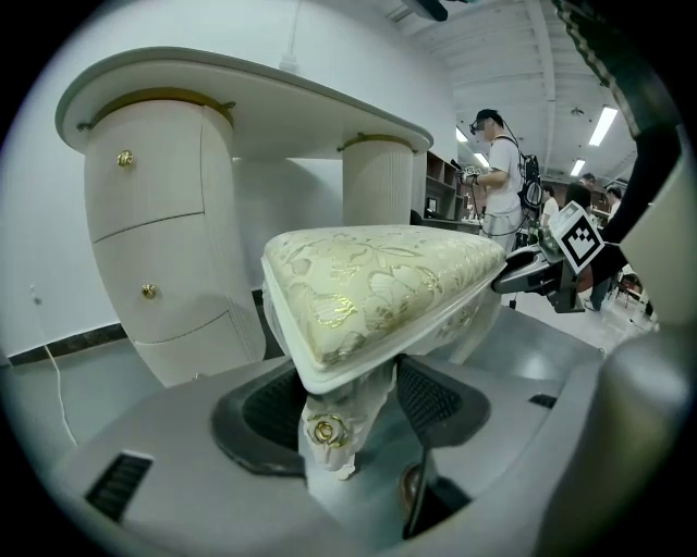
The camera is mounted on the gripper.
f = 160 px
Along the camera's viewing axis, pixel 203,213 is 23.7 centimetres out.
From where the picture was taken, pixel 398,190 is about 51.4 centimetres away.
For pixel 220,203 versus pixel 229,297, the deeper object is pixel 229,297.
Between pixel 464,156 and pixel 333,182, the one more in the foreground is pixel 333,182.
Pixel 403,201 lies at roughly 53.9 centimetres from the camera.
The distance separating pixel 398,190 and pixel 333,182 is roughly 46.6 centimetres.
